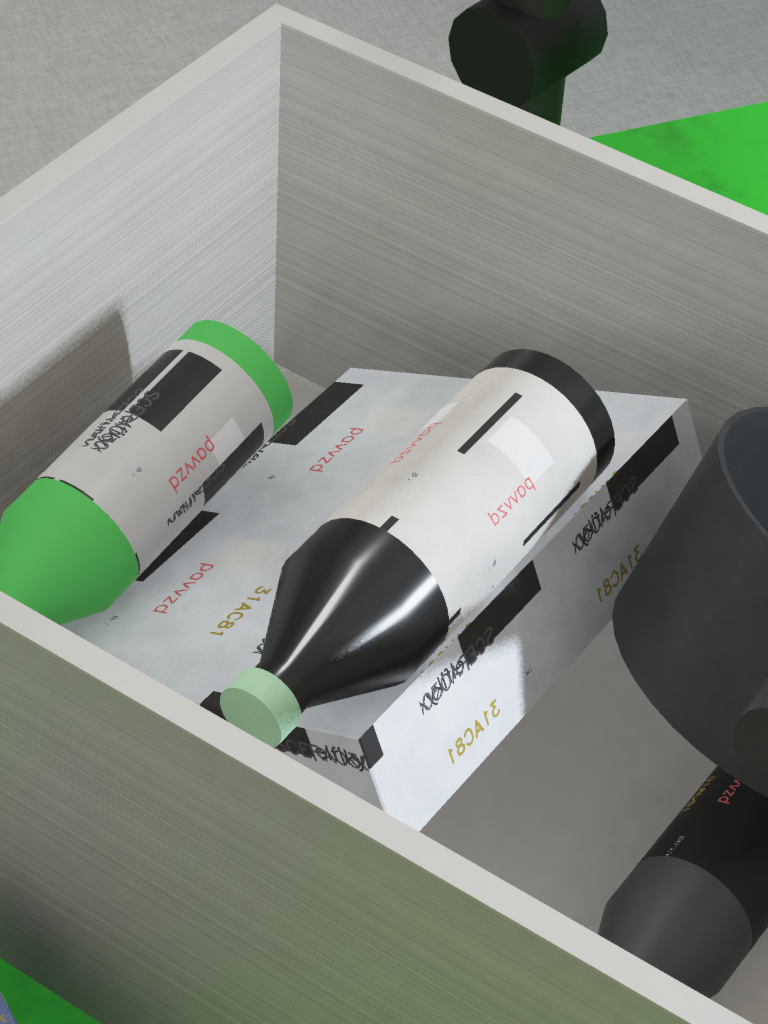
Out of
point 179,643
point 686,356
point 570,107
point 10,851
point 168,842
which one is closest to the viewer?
point 168,842

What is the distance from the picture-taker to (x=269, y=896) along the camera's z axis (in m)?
0.93

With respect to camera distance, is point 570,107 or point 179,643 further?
point 570,107

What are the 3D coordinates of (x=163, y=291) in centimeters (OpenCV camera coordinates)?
(-10.9, -10.9, 124.9)

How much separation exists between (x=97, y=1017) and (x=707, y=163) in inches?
28.03

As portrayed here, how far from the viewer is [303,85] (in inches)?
49.10

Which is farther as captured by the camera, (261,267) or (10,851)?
(261,267)

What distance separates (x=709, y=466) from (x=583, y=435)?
0.06 metres

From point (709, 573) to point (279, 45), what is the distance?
37.3cm

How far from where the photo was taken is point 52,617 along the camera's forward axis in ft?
3.68

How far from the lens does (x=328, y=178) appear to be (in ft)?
4.18

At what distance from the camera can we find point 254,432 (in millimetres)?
1176

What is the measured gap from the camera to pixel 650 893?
1.05 m

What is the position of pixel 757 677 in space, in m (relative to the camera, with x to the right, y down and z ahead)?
(0.152, 0.067, 1.028)

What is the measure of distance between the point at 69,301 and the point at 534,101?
0.33 m

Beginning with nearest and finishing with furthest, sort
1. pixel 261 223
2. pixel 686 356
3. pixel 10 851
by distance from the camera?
pixel 10 851 → pixel 686 356 → pixel 261 223

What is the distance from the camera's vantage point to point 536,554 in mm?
1089

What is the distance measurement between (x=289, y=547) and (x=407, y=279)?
192 millimetres

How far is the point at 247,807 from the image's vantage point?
0.90 meters

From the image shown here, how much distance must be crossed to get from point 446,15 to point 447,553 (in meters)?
2.06

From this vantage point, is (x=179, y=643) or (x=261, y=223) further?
(x=261, y=223)

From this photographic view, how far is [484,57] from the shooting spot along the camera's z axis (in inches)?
53.62

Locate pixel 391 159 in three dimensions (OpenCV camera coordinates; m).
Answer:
(0.004, -0.173, 1.240)
